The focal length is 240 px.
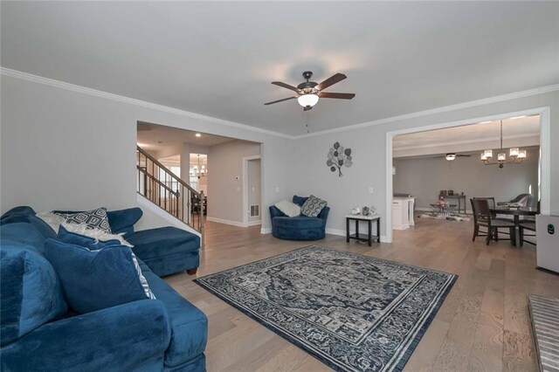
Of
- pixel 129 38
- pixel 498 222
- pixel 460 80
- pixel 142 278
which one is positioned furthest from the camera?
pixel 498 222

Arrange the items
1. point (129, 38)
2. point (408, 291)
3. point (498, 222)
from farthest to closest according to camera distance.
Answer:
point (498, 222) → point (408, 291) → point (129, 38)

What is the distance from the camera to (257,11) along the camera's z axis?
2023 millimetres

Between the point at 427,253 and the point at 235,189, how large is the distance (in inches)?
211

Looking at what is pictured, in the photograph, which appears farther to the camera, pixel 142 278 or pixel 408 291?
pixel 408 291

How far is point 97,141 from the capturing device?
12.0 ft

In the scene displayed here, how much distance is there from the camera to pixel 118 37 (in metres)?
2.37

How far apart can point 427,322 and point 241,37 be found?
321cm

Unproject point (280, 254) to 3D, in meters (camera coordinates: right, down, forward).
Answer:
(0.02, 1.24, 4.39)

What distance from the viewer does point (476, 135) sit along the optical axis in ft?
22.9

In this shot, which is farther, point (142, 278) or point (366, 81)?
point (366, 81)

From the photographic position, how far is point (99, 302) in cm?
129

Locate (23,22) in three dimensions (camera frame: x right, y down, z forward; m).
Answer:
(-2.27, -1.45, 2.15)

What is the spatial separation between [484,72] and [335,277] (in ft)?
10.7

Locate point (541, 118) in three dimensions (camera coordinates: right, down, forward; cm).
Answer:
(398, -103, 369)

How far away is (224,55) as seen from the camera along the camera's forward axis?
106 inches

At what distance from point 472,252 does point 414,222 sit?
146 inches

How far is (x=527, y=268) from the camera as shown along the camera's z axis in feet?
11.9

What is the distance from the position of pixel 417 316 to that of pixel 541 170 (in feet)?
11.1

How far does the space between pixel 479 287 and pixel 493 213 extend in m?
3.61

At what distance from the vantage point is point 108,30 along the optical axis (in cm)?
225

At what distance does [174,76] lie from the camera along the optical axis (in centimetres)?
319

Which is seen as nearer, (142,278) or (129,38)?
(142,278)
